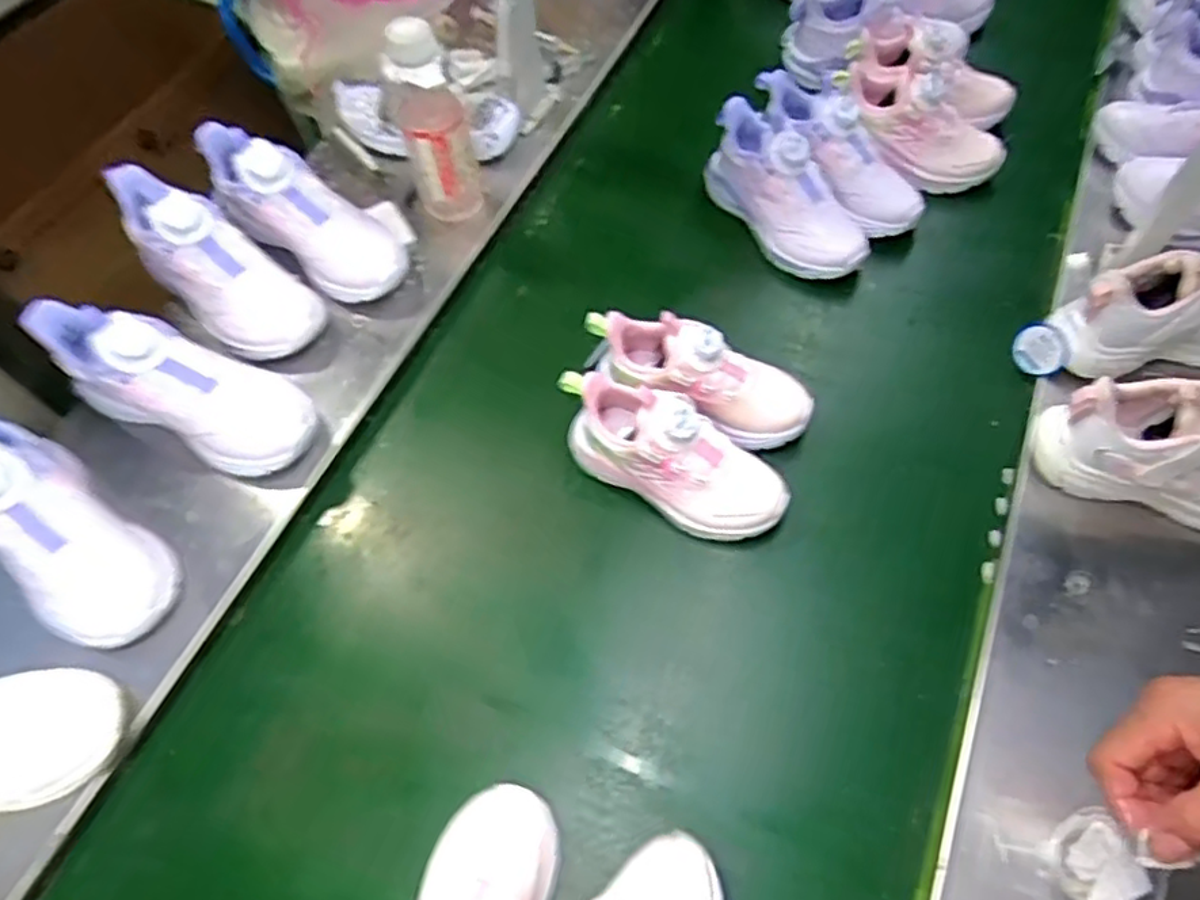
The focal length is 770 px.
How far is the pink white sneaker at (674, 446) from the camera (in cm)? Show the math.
Edge pixels: (557, 382), (782, 517)
Real span across the view ≈ 22.1 cm
Span in the image = √((782 - 557)² + (517 - 382)²) = 262 px
Distance from the camera = focal length · real span / span in the image = 770 · 22.1 / 262 = 65.0 cm
